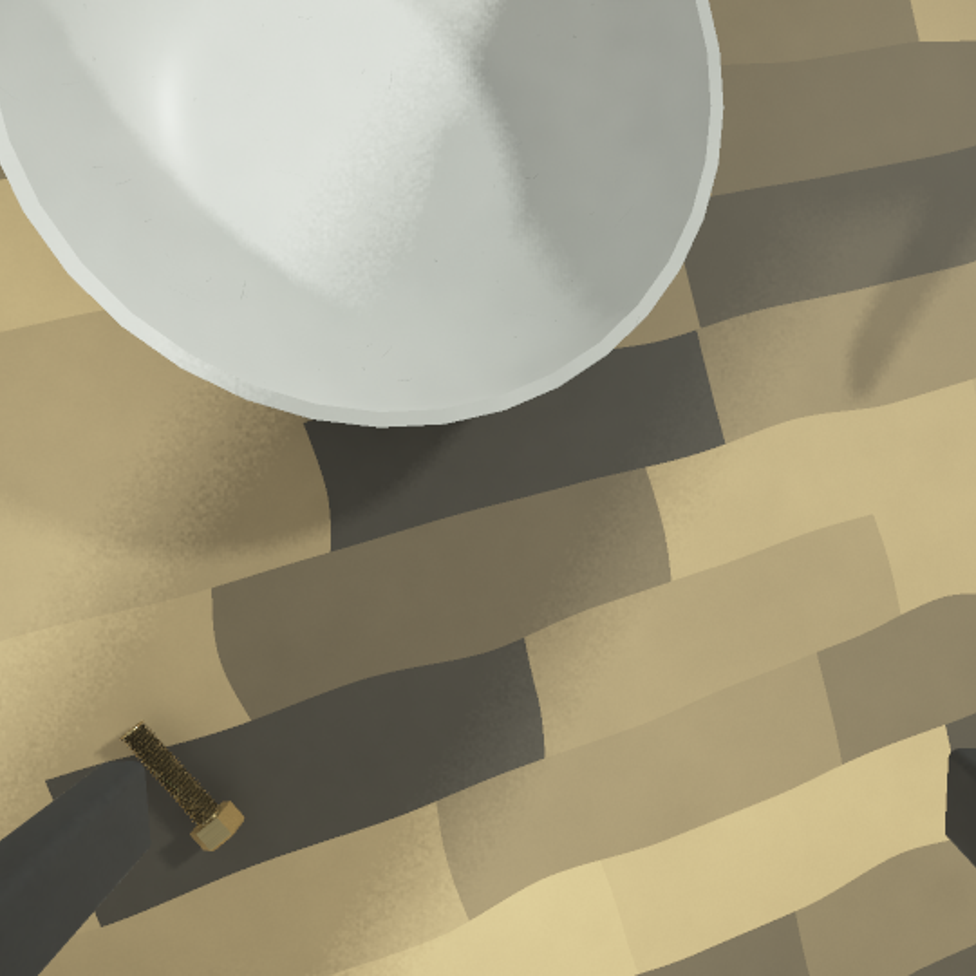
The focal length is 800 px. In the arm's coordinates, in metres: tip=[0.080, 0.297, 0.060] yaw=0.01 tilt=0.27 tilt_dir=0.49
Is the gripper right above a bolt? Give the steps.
Bolt: pixel (185, 790)
Spot straight below the gripper: (456, 662)
Gap right in the image: about -0.060 m
Gap up in the image: about -0.023 m
Image right, in the arm's axes = (cos(yaw), sin(yaw)) = (cos(0.01), sin(0.01)) = (1.000, 0.010)
Image up, in the arm's axes = (-sin(yaw), cos(yaw)) = (-0.010, 1.000)
Move = gap right * image right + gap up * image up = -0.060 * (1.000, 0.010) + (-0.023) * (-0.010, 1.000) = (-0.060, -0.024) m
Goal = tip + move = (0.080, 0.297) + (-0.060, -0.024) = (0.020, 0.273) m
Length of the move = sqrt((-0.060)^2 + (-0.024)^2) = 0.065 m
Lined up (within 0.02 m)? 0.065 >= 0.02, so no
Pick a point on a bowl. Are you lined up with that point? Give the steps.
Bowl: pixel (360, 183)
Spot straight below the gripper: (456, 662)
Gap right in the image: about -0.022 m
Gap up in the image: about 0.114 m
Image right, in the arm's axes = (cos(yaw), sin(yaw)) = (cos(0.01), sin(0.01)) = (1.000, 0.010)
Image up, in the arm's axes = (-sin(yaw), cos(yaw)) = (-0.010, 1.000)
Move = gap right * image right + gap up * image up = -0.022 * (1.000, 0.010) + 0.114 * (-0.010, 1.000) = (-0.023, 0.114) m
Goal = tip + move = (0.080, 0.297) + (-0.023, 0.114) = (0.057, 0.411) m
Length of the move = sqrt((-0.023)^2 + 0.114^2) = 0.116 m
Lined up (within 0.02 m)? 0.116 >= 0.02, so no
